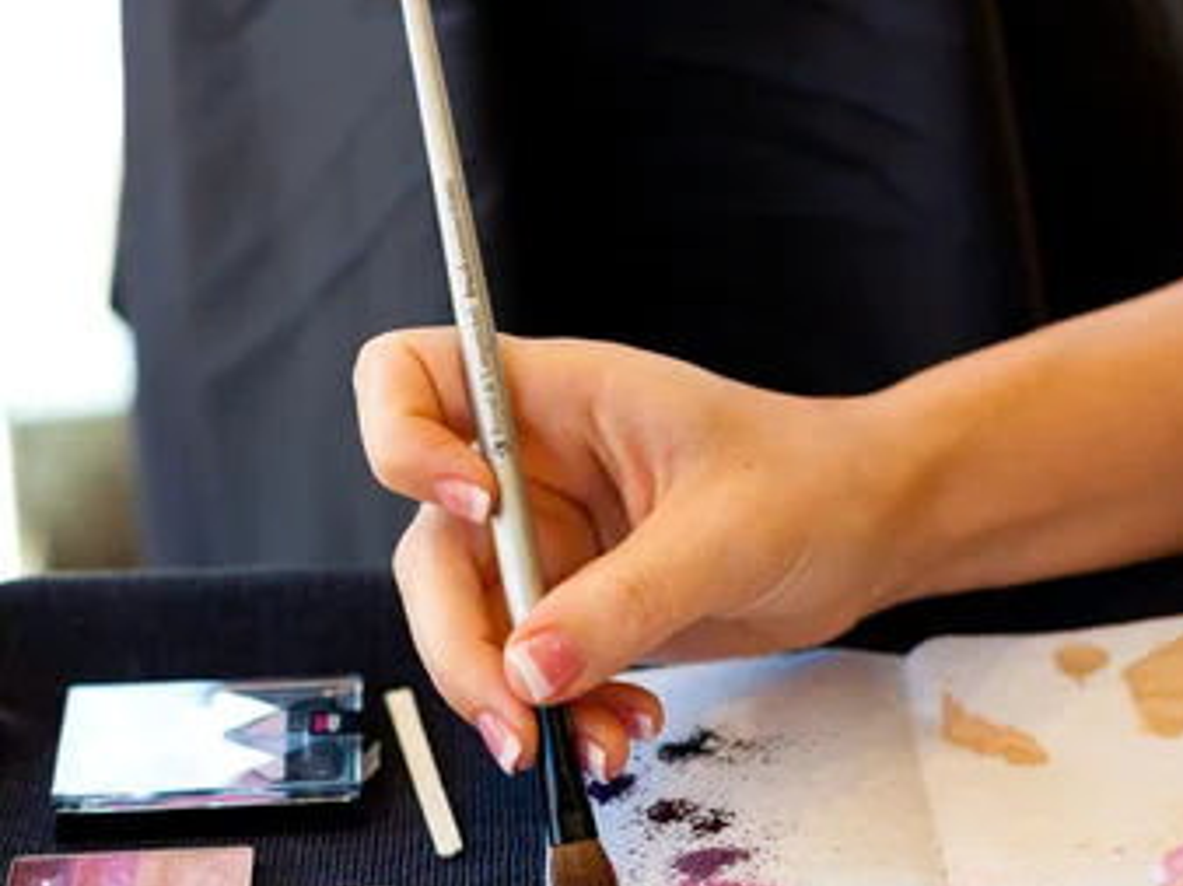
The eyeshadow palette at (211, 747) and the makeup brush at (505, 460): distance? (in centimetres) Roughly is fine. 8 centimeters
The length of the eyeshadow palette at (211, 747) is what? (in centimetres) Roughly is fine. 6 centimeters
